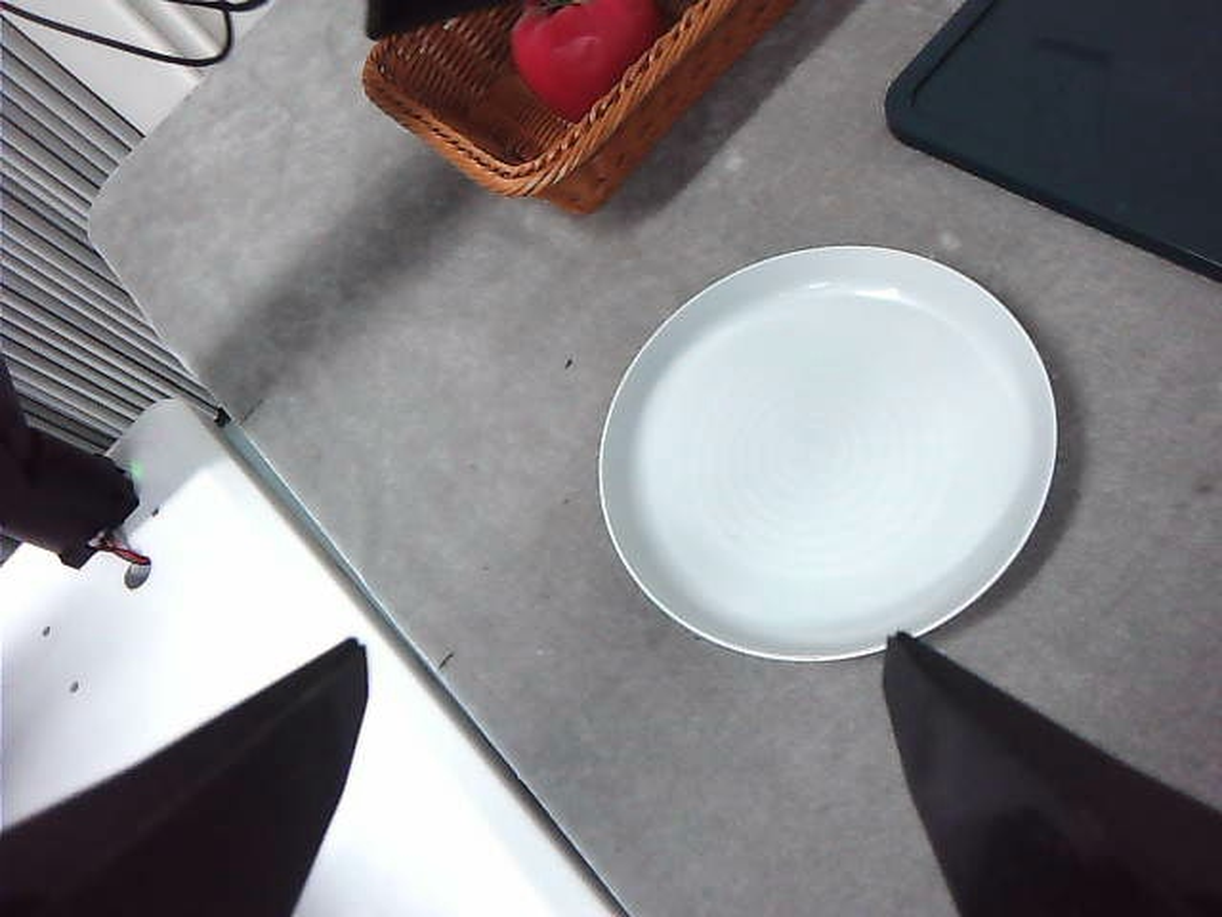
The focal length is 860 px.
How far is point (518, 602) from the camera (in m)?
0.398
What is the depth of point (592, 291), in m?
0.457
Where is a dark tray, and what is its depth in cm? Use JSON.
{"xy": [1079, 104], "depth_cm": 38.4}
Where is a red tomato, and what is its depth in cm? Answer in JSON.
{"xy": [575, 46], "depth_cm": 44.1}
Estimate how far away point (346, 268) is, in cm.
54.3
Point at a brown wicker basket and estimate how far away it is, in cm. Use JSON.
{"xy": [443, 77], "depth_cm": 52.8}
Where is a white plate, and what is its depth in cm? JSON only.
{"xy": [829, 453], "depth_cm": 36.4}
